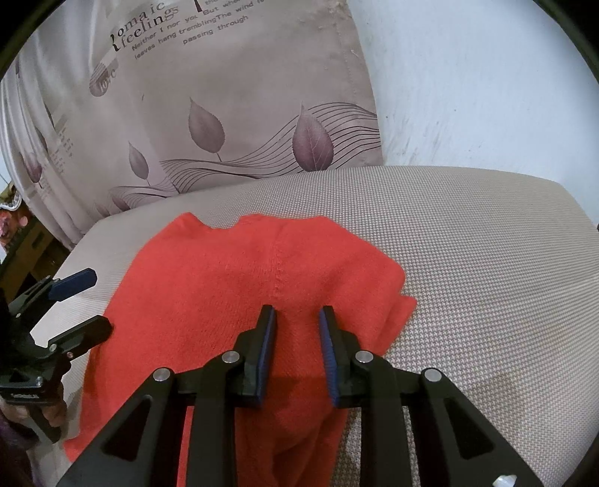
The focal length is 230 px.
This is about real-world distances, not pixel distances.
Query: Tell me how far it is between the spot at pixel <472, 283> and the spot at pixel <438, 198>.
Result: 10.8 centimetres
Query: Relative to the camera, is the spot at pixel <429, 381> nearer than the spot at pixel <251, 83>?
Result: Yes
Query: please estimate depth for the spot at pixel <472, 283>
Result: 13.3 centimetres
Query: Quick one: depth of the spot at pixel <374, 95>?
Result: 21.3 centimetres
